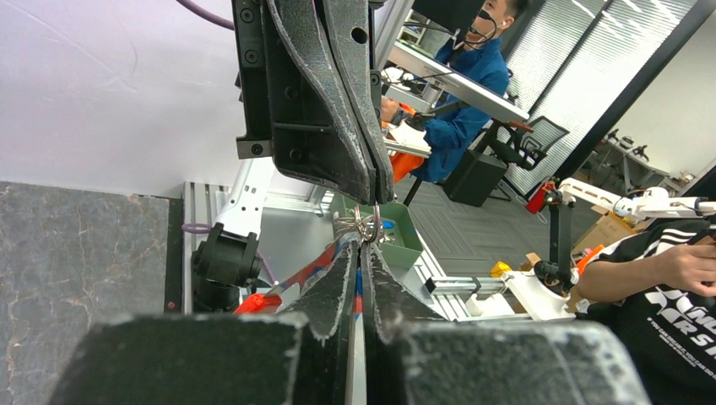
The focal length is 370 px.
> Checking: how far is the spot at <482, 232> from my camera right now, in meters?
Roughly 2.973 m.
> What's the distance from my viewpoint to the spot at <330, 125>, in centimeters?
14.9 cm from the camera.
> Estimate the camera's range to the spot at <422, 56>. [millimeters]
The spot at <422, 56> sits about 858 mm away.
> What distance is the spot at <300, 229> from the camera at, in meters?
The depth is 0.815 m.
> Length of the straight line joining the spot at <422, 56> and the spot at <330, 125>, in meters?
Approximately 0.789 m.
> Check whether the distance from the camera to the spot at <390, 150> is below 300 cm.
Yes
